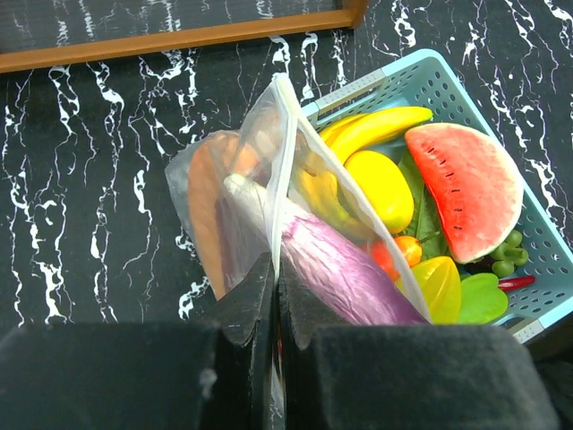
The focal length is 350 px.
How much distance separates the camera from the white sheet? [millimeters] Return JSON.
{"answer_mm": null}
Estimate depth: the light-blue basket at (430, 76). [millimeters] Return JSON.
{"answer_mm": 381}
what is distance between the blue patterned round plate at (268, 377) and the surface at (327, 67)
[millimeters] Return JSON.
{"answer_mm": null}
Depth of the watermelon slice from the viewer? [millimeters] Return JSON.
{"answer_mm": 340}
